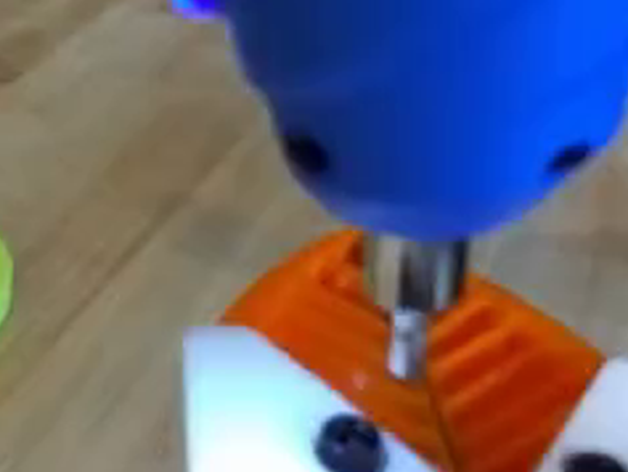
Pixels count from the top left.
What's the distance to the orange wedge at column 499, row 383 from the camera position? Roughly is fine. around 15cm
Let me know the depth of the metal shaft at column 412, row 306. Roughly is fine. around 15cm
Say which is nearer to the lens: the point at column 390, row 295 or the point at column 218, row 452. the point at column 218, row 452
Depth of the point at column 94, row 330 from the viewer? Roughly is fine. around 40cm
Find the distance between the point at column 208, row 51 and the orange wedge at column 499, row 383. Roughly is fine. around 50cm
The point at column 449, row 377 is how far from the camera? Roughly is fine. around 15cm
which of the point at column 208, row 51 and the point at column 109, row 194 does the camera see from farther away the point at column 208, row 51
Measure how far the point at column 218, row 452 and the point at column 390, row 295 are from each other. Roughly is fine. around 4cm
